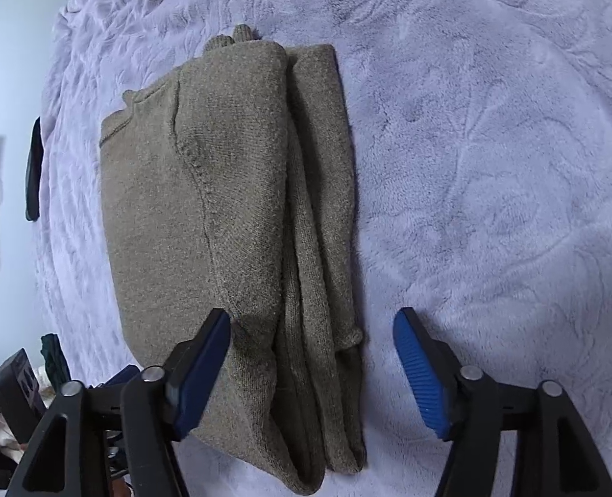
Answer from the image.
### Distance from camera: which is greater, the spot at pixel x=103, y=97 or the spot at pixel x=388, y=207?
That's the spot at pixel x=103, y=97.

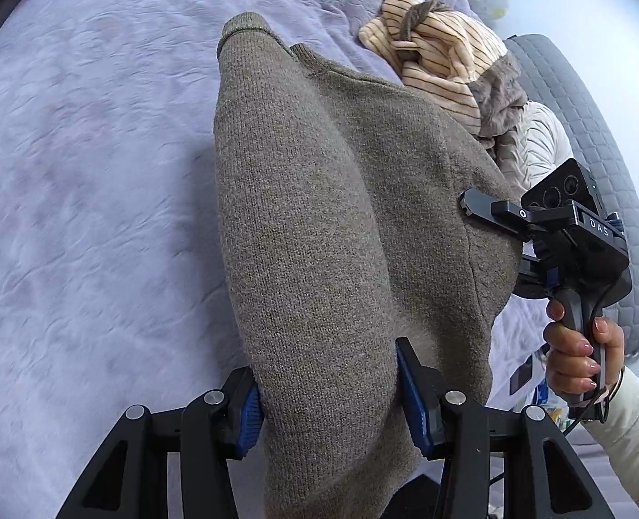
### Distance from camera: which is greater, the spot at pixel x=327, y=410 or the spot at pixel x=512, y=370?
That's the spot at pixel x=512, y=370.

